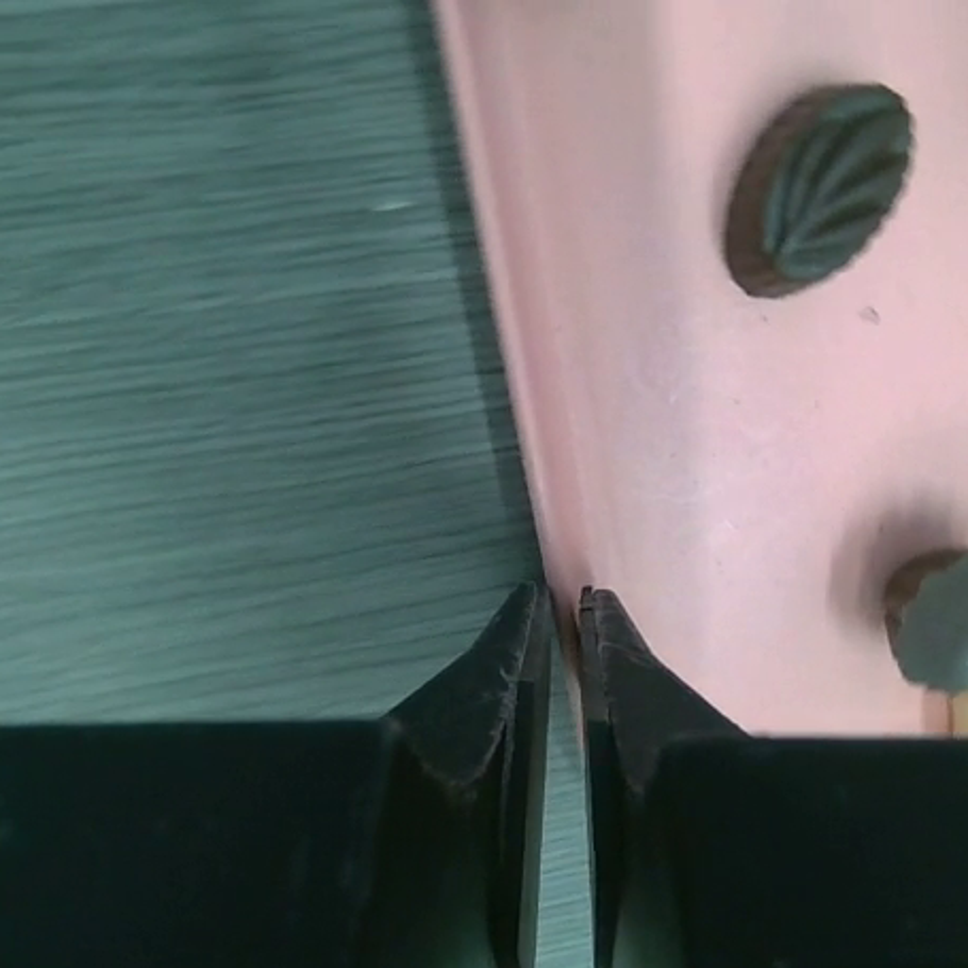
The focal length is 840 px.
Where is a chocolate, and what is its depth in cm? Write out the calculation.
Location: (820, 181)
Edges: (753, 149), (877, 227)
Size in pixels = √((877 − 753)² + (227 − 149)²) = 146 px
Physical size ≈ 2.4 cm
Distance from the camera = focal length × physical size / size in pixels = 840 × 2.4 / 146 = 13.8 cm
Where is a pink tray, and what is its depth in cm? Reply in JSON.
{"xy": [739, 456], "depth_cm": 15.3}
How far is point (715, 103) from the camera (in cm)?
13.6
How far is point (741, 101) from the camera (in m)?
0.14
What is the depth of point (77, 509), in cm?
13.6
